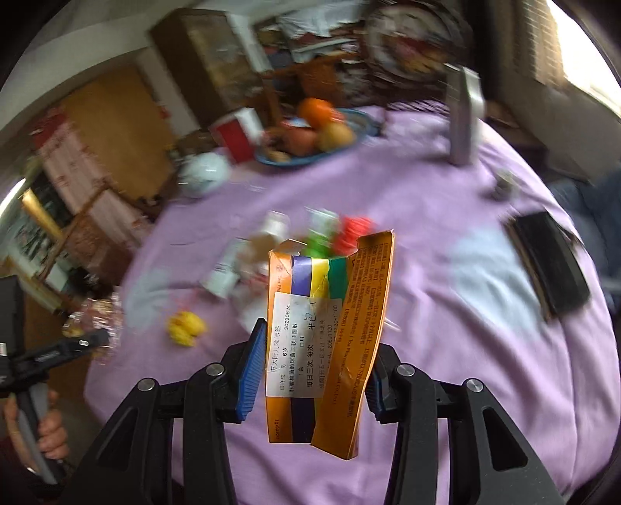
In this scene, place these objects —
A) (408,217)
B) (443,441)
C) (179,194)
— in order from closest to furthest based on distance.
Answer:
1. (443,441)
2. (408,217)
3. (179,194)

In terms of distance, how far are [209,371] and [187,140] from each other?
2557mm

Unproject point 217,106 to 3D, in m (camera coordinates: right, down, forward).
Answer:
(-0.935, -1.564, 1.852)

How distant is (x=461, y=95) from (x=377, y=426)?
469mm

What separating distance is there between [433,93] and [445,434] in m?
0.60

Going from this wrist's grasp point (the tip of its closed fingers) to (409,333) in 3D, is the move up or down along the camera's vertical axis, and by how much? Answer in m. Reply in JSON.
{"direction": "down", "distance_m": 0.033}

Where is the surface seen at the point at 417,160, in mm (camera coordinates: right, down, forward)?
(201, -197, 391)

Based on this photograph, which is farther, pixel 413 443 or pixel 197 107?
pixel 197 107

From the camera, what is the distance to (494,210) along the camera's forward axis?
27.1 centimetres

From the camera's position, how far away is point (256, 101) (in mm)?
1340

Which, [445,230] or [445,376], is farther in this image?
[445,230]

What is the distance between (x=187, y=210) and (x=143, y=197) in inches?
67.04

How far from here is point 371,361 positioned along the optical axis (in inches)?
3.15

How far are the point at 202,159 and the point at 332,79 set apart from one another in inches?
33.30

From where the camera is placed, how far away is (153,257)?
0.47 meters

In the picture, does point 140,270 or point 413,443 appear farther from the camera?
point 140,270

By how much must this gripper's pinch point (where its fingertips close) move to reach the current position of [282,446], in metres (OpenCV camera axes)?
(-0.030, 0.141, 0.054)

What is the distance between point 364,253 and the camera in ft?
0.38

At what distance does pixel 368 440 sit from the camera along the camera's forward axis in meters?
0.17

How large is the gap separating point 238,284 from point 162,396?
27.5cm

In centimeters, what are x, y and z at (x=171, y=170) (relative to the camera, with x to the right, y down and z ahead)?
(-144.9, -96.9, 202.7)

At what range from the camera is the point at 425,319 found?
223 mm

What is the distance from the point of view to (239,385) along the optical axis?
0.07 metres

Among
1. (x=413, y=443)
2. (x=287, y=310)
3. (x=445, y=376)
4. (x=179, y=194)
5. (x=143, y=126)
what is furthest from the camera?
(x=143, y=126)

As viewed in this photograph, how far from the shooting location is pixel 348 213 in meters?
0.35

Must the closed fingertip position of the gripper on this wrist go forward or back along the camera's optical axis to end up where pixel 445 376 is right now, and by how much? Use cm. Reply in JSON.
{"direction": "forward", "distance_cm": 5.2}

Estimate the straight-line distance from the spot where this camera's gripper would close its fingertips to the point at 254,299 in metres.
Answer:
0.19
